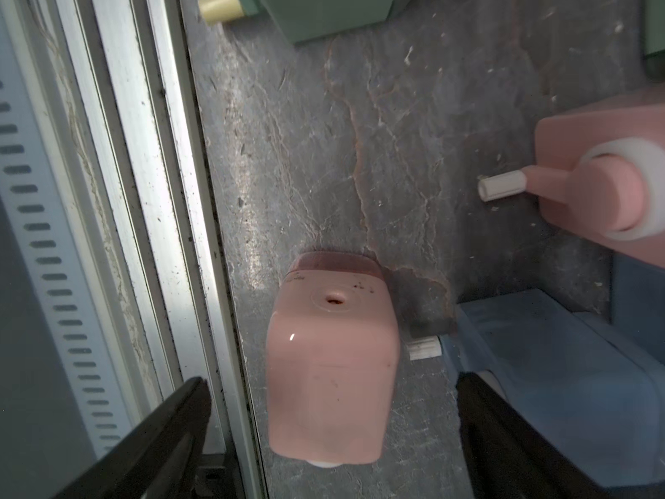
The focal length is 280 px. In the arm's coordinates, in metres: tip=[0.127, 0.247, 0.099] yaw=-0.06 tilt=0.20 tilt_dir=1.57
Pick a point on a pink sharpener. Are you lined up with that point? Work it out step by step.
Pink sharpener: at (332, 369)
Going straight down, the gripper lands at: (332, 373)
Offset right in the picture ≈ 0.000 m
Offset up in the picture ≈ 0.002 m
Picture right, in the arm's axes = (cos(yaw), sin(yaw)) = (cos(-0.06), sin(-0.06)) = (0.998, -0.060)
Picture up, in the arm's axes = (-sin(yaw), cos(yaw)) = (0.060, 0.998)
Move = offset right × picture right + offset up × picture up = 0.000 × (0.998, -0.060) + 0.002 × (0.060, 0.998) = (0.000, 0.002) m
Target = tip + move = (0.127, 0.247) + (0.000, 0.002) = (0.127, 0.249) m
Length of the move = √(0.000² + 0.002²) = 0.002 m
Lined up (within 0.02 m)? 0.002 < 0.02, so yes
